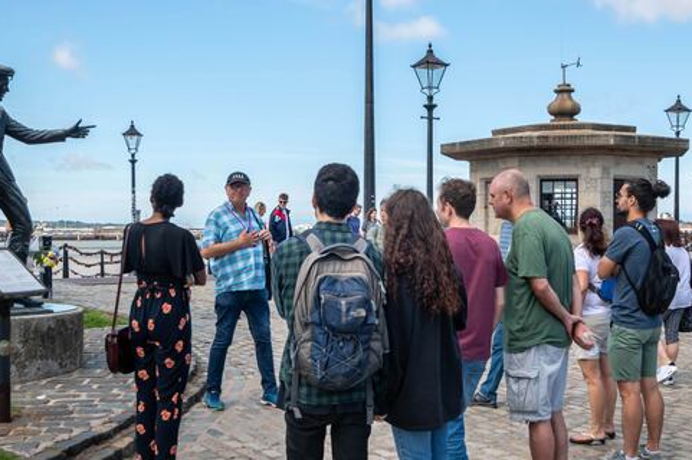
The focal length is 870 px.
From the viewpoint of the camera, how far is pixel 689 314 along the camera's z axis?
8597 mm

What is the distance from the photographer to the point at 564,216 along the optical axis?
19.2m

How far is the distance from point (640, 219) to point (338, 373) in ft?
9.80

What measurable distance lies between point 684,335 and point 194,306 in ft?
30.6

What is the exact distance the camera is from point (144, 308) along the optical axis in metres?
5.32

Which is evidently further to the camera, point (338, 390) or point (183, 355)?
point (183, 355)

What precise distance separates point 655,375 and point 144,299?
3.32 metres

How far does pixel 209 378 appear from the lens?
7788mm

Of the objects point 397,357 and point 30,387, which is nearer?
point 397,357

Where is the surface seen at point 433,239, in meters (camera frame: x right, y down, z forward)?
(0.38, 0.04, 3.73)

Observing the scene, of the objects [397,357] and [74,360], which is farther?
[74,360]

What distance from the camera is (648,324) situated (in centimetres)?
551

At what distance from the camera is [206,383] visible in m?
8.13

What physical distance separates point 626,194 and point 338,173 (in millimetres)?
2692

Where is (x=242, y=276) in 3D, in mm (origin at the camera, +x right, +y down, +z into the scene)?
(-863, 394, 7398)

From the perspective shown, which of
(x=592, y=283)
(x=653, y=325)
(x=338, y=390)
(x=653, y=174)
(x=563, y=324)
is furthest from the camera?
(x=653, y=174)

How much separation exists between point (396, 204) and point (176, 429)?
7.70 ft

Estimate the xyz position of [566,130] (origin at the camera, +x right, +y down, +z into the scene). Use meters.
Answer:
(5.14, -2.34, 20.00)

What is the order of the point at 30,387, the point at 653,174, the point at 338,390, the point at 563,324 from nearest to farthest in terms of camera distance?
the point at 338,390
the point at 563,324
the point at 30,387
the point at 653,174

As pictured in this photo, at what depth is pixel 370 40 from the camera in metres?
13.6

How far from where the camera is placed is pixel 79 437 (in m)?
6.28

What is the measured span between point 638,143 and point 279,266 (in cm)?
1639

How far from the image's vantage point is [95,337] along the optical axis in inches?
471
